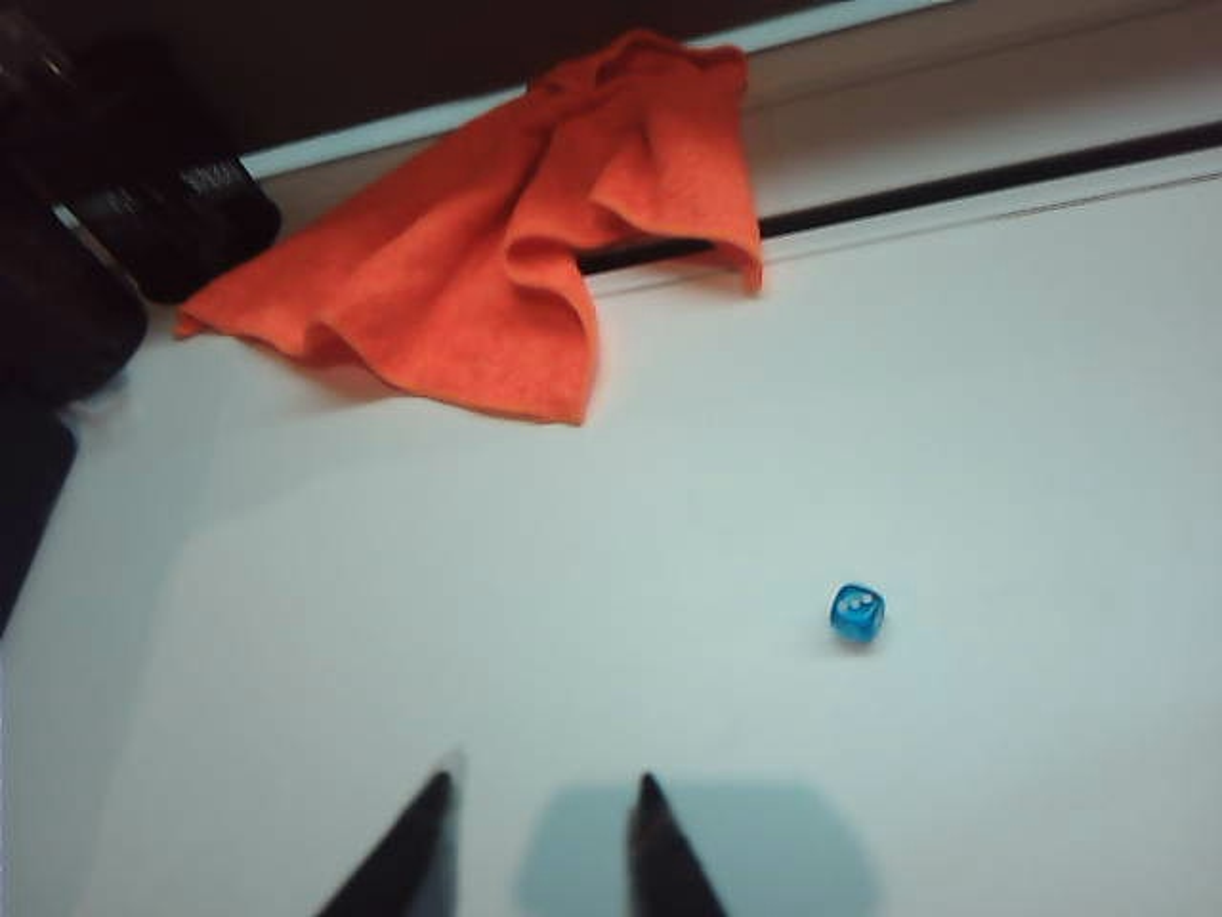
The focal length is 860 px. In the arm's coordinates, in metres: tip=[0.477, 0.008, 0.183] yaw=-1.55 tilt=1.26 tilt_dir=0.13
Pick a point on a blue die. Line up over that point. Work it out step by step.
Blue die: pixel (858, 612)
Where the gripper would land: below the picture
Error right in the picture ≈ 0.034 m
Error up in the picture ≈ 0.090 m
Picture right, in the arm's axes = (cos(yaw), sin(yaw)) = (cos(-1.55), sin(-1.55)) = (0.021, -1.000)
Picture up, in the arm's axes = (-sin(yaw), cos(yaw)) = (1.000, 0.021)
Move = error right × picture right + error up × picture up = 0.034 × (0.021, -1.000) + 0.090 × (1.000, 0.021) = (0.091, -0.032) m
Goal = tip + move = (0.477, 0.008) + (0.091, -0.032) = (0.568, -0.024) m
Distance to move = √(0.091² + (-0.032)²) = 0.096 m
Already lined up (within 0.02 m)? 0.096 ≥ 0.02, so no
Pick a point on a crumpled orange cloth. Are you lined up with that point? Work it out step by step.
Crumpled orange cloth: pixel (518, 251)
Where the gripper would land: below the picture
Error right in the picture ≈ -0.072 m
Error up in the picture ≈ 0.264 m
Picture right, in the arm's axes = (cos(yaw), sin(yaw)) = (cos(-1.55), sin(-1.55)) = (0.021, -1.000)
Picture up, in the arm's axes = (-sin(yaw), cos(yaw)) = (1.000, 0.021)
Move = error right × picture right + error up × picture up = -0.072 × (0.021, -1.000) + 0.264 × (1.000, 0.021) = (0.262, 0.078) m
Goal = tip + move = (0.477, 0.008) + (0.262, 0.078) = (0.739, 0.086) m
Distance to move = √(0.262² + 0.078²) = 0.273 m
Lined up (within 0.02 m)? 0.273 ≥ 0.02, so no
